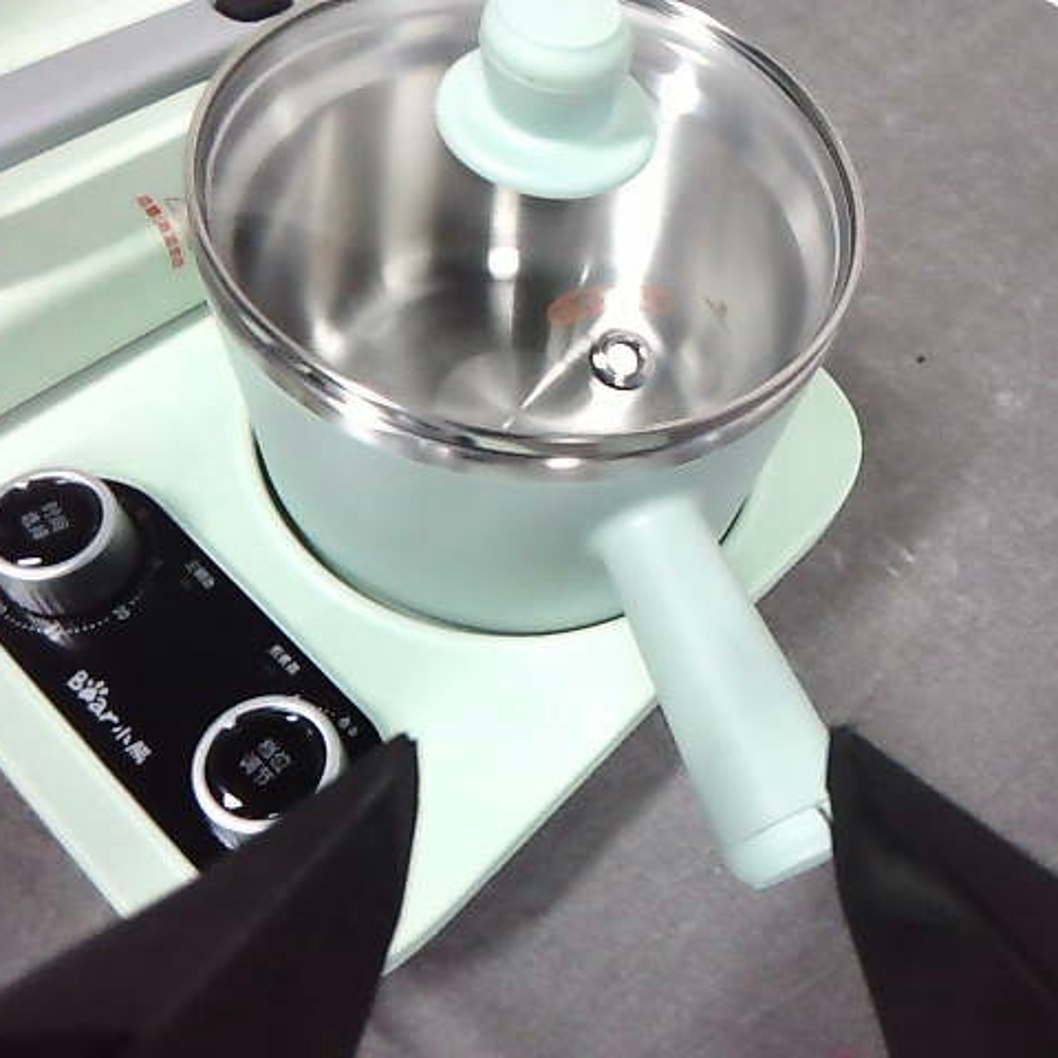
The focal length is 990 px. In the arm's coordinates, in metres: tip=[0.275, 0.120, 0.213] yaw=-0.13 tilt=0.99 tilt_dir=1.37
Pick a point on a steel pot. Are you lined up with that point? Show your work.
Steel pot: pixel (519, 397)
Spot straight below the gripper: (537, 1026)
Error right in the image ~ -0.020 m
Error up in the image ~ 0.146 m
Image right, in the arm's axes = (cos(yaw), sin(yaw)) = (cos(-0.13), sin(-0.13)) = (0.992, -0.130)
Image up, in the arm's axes = (-sin(yaw), cos(yaw)) = (0.130, 0.992)
Move = error right * image right + error up * image up = -0.020 * (0.992, -0.130) + 0.146 * (0.130, 0.992) = (-0.001, 0.147) m
Target = tip + move = (0.275, 0.120) + (-0.001, 0.147) = (0.274, 0.267) m
Length of the move = sqrt((-0.001)**2 + 0.147**2) = 0.147 m
Lined up (within 0.02 m)? 0.147 >= 0.02, so no
